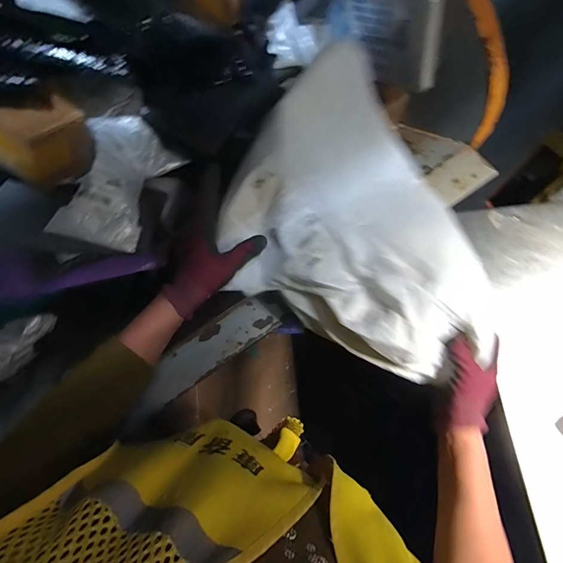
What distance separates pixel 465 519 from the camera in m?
0.385

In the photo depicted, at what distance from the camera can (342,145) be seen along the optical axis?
0.475m

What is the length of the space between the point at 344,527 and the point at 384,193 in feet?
1.327

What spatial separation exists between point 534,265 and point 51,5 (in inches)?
29.20

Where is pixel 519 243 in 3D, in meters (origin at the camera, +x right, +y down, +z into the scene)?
(0.368, -0.059, 0.550)

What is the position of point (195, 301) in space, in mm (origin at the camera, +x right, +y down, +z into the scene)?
(-105, 24, 431)

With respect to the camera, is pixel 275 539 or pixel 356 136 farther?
pixel 356 136

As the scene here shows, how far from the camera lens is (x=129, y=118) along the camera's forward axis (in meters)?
0.526

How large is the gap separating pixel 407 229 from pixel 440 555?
38.7 centimetres

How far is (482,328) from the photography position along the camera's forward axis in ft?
1.438

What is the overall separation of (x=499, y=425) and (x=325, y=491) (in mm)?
306

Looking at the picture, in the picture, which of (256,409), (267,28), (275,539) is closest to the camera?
(275,539)

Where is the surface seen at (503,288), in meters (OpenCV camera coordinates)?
(0.331, 0.010, 0.531)

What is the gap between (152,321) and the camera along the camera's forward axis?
1.383ft

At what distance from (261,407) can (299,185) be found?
1049mm

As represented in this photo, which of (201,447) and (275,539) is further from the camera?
(201,447)

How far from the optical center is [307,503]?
29.9 centimetres

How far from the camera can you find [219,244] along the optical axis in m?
0.440

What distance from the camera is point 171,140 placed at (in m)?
0.592

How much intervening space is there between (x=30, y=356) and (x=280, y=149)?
1.877 ft

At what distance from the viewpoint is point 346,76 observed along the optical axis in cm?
46.1

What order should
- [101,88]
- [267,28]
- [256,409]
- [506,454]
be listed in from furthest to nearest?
[256,409]
[267,28]
[101,88]
[506,454]

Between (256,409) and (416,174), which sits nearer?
(416,174)
